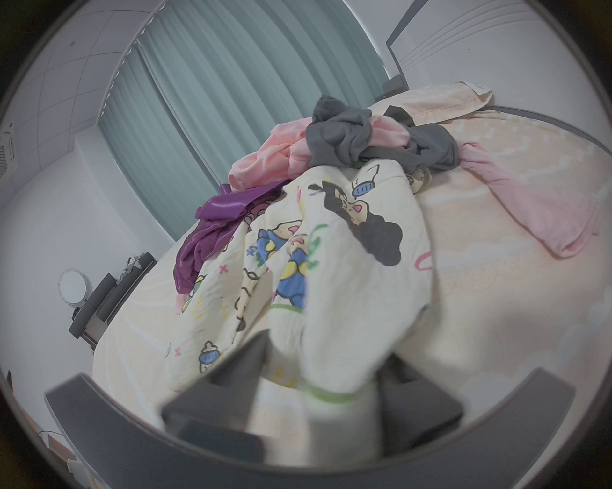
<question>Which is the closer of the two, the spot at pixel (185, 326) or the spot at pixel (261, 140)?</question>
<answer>I'd say the spot at pixel (185, 326).</answer>
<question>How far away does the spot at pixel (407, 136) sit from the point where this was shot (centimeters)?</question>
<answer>Approximately 12.6 cm.</answer>
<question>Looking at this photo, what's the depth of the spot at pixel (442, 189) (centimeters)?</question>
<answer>Around 13.8 cm.</answer>
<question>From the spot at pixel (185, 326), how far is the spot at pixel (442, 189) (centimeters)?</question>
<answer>Just about 27.9 cm.</answer>
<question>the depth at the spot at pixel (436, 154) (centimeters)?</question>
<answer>I'd estimate 13.8 cm.</answer>
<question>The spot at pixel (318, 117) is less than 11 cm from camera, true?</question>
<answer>No</answer>
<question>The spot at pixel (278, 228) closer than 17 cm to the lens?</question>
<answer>Yes</answer>
